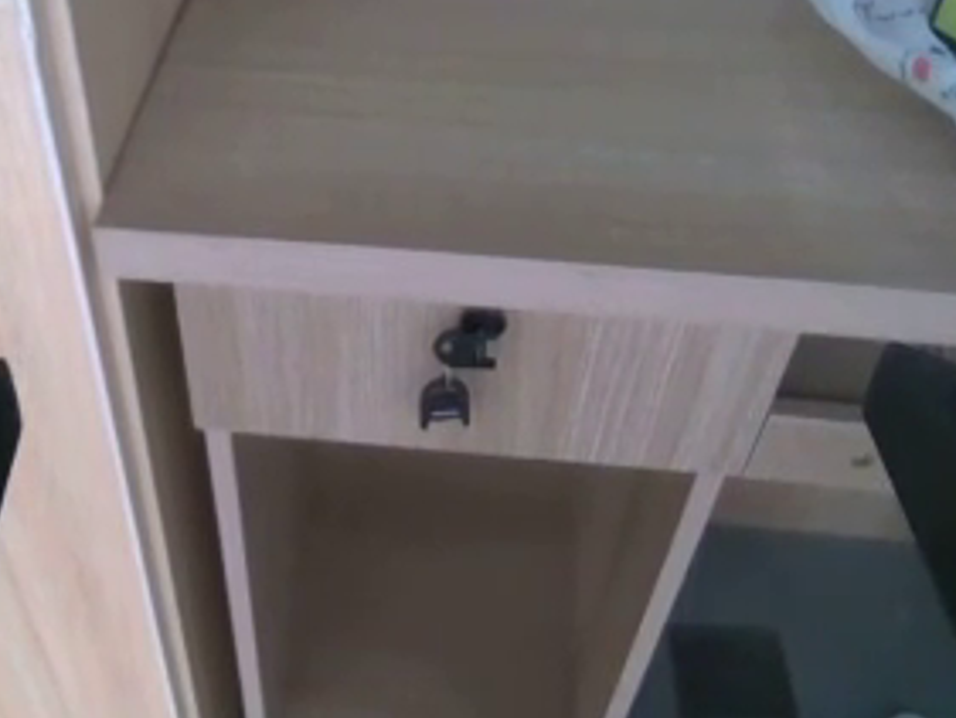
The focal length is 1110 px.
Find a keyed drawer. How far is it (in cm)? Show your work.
Pixel: (641, 396)
Endpoints: (190, 358), (766, 404)
Span in the image = √((766 − 190)² + (404 − 358)²) = 578 px
True span ≈ 29.1 cm
Depth = focal length × true span / span in the image = 1110 × 29.1 / 578 = 55.9 cm
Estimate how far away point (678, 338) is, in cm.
52.0
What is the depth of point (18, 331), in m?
0.551
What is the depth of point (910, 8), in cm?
56.0
